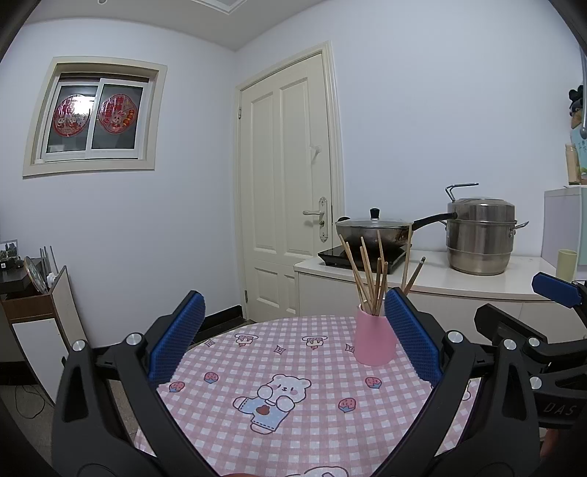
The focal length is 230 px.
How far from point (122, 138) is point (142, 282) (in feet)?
3.355

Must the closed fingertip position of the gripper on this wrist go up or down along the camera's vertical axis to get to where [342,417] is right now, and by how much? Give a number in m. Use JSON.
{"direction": "down", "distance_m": 0.231}

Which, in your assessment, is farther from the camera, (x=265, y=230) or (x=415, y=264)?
(x=265, y=230)

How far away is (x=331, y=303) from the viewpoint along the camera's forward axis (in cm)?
72.6

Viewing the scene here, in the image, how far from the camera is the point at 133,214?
48.13 inches

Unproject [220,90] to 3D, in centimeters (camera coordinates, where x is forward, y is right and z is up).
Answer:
(164.6, -65.0, 118.5)

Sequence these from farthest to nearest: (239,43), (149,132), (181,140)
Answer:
1. (239,43)
2. (181,140)
3. (149,132)

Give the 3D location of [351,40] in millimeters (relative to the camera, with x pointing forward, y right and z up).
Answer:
(1030, 349, 1156)

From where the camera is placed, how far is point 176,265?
57.96 inches

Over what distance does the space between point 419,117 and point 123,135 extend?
6.041ft

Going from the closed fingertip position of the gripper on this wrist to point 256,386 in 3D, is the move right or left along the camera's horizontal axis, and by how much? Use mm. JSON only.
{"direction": "left", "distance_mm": 63}

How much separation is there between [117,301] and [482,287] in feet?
6.075

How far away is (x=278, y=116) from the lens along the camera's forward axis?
1.459 metres

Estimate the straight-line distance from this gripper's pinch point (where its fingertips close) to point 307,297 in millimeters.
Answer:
698

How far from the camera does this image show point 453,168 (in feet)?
2.717

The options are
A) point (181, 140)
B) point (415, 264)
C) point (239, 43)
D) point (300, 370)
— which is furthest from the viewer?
point (239, 43)

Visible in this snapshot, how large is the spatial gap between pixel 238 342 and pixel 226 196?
4.915ft

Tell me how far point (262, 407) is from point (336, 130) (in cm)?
126.5

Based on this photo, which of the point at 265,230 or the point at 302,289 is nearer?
the point at 302,289

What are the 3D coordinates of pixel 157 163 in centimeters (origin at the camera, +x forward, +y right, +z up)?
(133.2, -96.1, 43.4)

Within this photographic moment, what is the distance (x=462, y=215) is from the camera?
584mm

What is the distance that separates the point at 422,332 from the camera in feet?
0.240

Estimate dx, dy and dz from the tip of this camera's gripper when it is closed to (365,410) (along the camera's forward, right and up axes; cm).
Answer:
(10.3, 10.0, -22.9)

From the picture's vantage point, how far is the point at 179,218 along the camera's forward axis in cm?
148.4

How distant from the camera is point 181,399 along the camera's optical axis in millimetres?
242

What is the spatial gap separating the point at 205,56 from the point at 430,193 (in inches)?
80.19

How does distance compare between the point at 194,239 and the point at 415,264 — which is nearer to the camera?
the point at 415,264
